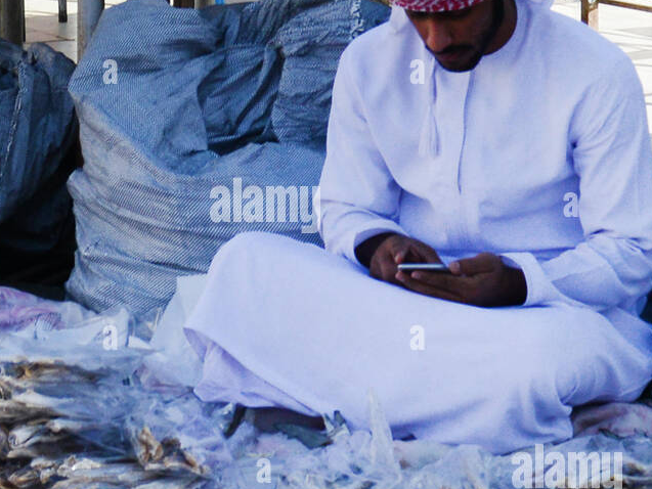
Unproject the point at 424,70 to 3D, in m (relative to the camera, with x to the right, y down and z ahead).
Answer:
(0.19, -0.34, 3.27)

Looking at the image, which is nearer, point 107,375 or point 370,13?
point 107,375

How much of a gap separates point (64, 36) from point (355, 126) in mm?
4754

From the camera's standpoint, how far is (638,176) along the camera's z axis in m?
3.11

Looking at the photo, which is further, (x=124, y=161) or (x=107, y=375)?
(x=124, y=161)

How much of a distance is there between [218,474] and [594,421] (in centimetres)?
76

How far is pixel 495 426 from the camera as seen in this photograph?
303 cm

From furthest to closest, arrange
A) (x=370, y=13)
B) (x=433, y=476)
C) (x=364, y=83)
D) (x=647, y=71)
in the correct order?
(x=647, y=71) > (x=370, y=13) > (x=364, y=83) > (x=433, y=476)

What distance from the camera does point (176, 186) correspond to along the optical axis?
12.5 feet

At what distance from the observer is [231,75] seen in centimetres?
420

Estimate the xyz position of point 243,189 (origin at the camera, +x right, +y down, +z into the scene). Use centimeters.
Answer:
(-19, -12, 379)

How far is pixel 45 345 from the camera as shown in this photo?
304 centimetres

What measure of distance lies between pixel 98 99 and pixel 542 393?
1451 millimetres

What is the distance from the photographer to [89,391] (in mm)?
3002

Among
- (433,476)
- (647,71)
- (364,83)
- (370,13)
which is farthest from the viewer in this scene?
(647,71)

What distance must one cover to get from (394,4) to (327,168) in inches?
17.1

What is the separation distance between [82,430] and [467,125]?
941mm

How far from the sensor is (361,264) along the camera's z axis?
327 cm

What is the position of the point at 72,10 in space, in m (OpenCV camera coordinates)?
(-1.34, -1.23, 8.78)

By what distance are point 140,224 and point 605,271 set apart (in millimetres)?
1212

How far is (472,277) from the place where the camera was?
3066mm

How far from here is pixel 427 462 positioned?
3018 millimetres

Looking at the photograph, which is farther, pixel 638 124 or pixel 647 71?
pixel 647 71
